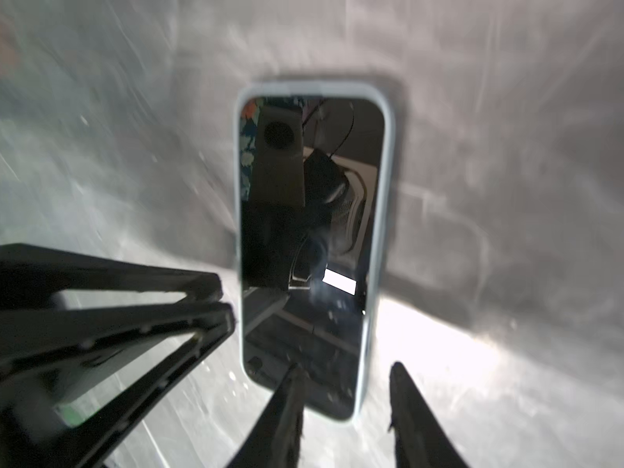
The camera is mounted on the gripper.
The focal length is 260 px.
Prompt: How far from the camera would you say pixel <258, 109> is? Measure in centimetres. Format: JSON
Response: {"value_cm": 12.9}

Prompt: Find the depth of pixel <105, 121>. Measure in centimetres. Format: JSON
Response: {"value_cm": 18.7}

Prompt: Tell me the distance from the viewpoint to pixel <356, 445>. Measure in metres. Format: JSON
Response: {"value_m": 0.145}

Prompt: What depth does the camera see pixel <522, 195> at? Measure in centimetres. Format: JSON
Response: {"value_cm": 8.6}

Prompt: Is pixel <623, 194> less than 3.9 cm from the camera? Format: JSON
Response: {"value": false}

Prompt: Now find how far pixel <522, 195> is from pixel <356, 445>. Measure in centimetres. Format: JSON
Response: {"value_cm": 14.4}

